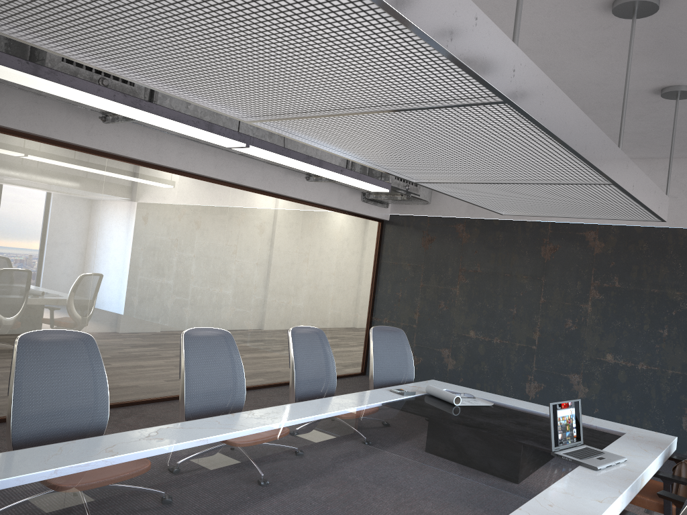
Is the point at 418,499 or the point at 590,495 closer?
the point at 418,499

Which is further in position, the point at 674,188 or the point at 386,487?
the point at 674,188

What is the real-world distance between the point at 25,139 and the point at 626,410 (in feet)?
22.8

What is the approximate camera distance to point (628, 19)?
144 inches

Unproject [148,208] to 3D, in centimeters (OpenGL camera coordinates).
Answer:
(-196, 50, -598)

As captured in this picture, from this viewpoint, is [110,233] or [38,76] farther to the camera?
[110,233]

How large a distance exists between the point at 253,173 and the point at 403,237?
118 inches

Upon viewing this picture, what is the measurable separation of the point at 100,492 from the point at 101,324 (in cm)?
385

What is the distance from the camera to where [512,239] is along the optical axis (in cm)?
805

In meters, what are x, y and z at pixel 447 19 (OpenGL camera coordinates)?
(0.30, 0.68, -1.69)

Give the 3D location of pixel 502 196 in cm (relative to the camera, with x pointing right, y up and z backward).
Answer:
(121, 46, -453)

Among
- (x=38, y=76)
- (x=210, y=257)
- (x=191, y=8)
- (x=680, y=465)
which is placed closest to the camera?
(x=191, y=8)

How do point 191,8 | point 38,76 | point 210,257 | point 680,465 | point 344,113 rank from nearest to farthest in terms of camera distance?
point 191,8, point 344,113, point 38,76, point 680,465, point 210,257

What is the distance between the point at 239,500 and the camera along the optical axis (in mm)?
2185

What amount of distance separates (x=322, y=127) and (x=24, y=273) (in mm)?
3476

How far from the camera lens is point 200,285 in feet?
21.6

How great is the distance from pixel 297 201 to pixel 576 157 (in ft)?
16.6

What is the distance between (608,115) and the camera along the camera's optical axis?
561 centimetres

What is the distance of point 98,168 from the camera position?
5.52 m

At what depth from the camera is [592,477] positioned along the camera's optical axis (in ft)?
9.65

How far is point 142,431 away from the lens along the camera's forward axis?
9.32ft

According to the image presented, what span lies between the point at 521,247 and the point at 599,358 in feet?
5.58

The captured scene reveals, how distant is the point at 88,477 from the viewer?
2.24 m
